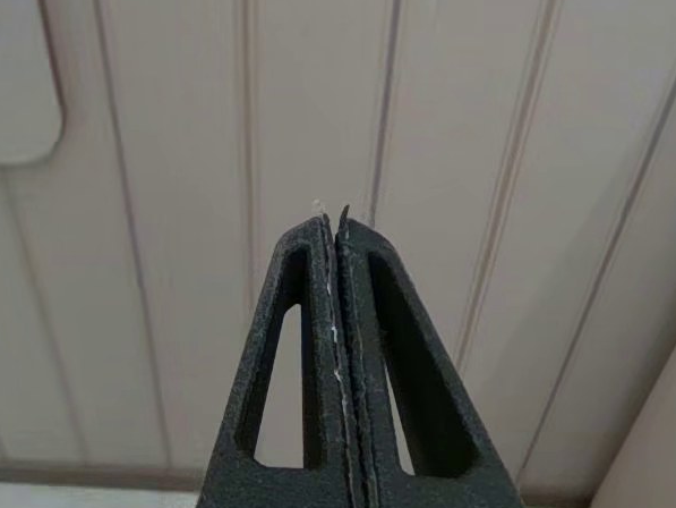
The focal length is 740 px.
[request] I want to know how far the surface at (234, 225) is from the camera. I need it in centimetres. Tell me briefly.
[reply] The z-distance from the camera to the surface at (234, 225) is 76.5 centimetres.
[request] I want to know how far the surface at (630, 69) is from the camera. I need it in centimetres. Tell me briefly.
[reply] The z-distance from the camera to the surface at (630, 69) is 67.3 centimetres.
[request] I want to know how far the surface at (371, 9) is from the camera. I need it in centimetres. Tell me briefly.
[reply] The z-distance from the camera to the surface at (371, 9) is 62.3 centimetres.
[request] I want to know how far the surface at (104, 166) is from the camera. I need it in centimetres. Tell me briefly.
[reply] The z-distance from the camera to the surface at (104, 166) is 70.7 centimetres.
